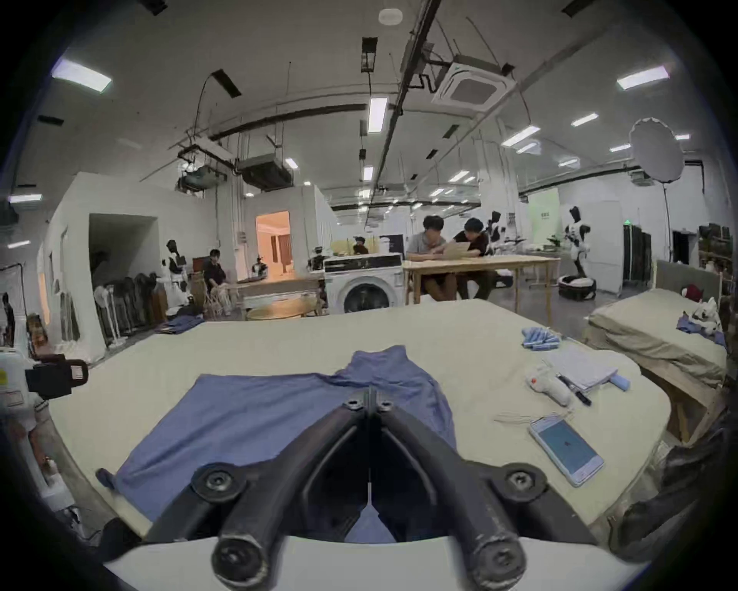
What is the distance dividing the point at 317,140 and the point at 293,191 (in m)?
2.560

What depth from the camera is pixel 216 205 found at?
501.2 cm

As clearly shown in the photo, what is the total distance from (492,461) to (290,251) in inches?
266.77

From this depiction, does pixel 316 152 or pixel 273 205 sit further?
pixel 316 152

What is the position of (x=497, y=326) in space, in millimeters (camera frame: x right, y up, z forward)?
(508, -122, 764)

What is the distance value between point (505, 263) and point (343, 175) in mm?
8329

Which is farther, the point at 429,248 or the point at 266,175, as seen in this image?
the point at 266,175

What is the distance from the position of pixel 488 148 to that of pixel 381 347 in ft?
24.573

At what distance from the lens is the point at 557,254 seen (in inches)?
121.55

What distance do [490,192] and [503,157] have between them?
142.2 cm

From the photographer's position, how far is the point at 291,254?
624.7cm

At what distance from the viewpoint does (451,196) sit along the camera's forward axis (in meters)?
8.228

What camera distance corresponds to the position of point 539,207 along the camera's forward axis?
149.39 inches

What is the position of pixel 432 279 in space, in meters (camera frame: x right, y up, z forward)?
(0.674, 0.167, 2.260)

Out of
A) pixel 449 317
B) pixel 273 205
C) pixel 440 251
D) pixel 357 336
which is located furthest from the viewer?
pixel 273 205

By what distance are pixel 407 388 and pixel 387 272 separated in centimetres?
121.8

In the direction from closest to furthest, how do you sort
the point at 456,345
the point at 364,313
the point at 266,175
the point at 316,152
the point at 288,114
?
the point at 456,345
the point at 364,313
the point at 288,114
the point at 266,175
the point at 316,152

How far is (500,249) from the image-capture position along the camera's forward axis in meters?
3.745

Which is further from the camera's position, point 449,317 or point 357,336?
point 449,317

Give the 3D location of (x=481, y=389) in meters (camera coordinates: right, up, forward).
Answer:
(0.252, -0.211, 0.418)

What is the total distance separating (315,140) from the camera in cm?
643.0

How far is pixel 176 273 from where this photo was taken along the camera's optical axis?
2.842m

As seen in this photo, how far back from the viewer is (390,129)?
12.897 feet
